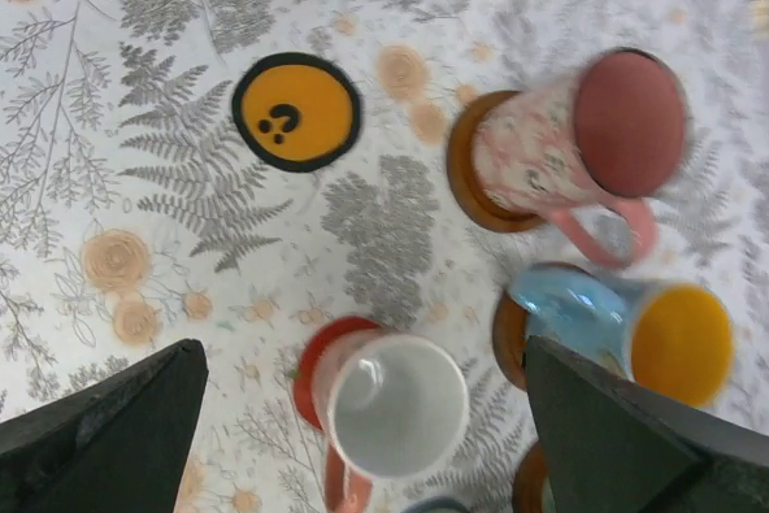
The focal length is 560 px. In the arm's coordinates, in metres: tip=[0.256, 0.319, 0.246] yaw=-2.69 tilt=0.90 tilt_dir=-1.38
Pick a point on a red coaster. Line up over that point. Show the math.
Red coaster: at (302, 386)
Where the gripper would land: (257, 302)
Offset right in the image ~ 0.030 m
Offset up in the image ~ -0.059 m
Image right, in the arm's axes = (cos(yaw), sin(yaw)) = (cos(-2.69), sin(-2.69)) = (-0.900, -0.436)
Image up, in the arm's axes = (-sin(yaw), cos(yaw)) = (0.436, -0.900)
Move = offset right * image right + offset up * image up = 0.030 * (-0.900, -0.436) + (-0.059) * (0.436, -0.900) = (-0.053, 0.040) m
Target = tip + move = (0.256, 0.319) + (-0.053, 0.040) = (0.203, 0.359) m
Distance to move = sqrt((-0.053)**2 + 0.040**2) = 0.066 m
Lined up already (within 0.02 m)? 0.066 >= 0.02, so no
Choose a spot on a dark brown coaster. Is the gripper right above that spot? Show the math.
Dark brown coaster: at (489, 214)
Where the gripper would land: (257, 302)
Offset right in the image ~ 0.172 m
Offset up in the image ~ 0.063 m
Image right, in the arm's axes = (cos(yaw), sin(yaw)) = (cos(-2.69), sin(-2.69)) = (-0.900, -0.436)
Image up, in the arm's axes = (-sin(yaw), cos(yaw)) = (0.436, -0.900)
Move = offset right * image right + offset up * image up = 0.172 * (-0.900, -0.436) + 0.063 * (0.436, -0.900) = (-0.127, -0.132) m
Target = tip + move = (0.256, 0.319) + (-0.127, -0.132) = (0.129, 0.187) m
Distance to move = sqrt((-0.127)**2 + (-0.132)**2) = 0.183 m
Lined up (within 0.02 m)? 0.183 >= 0.02, so no
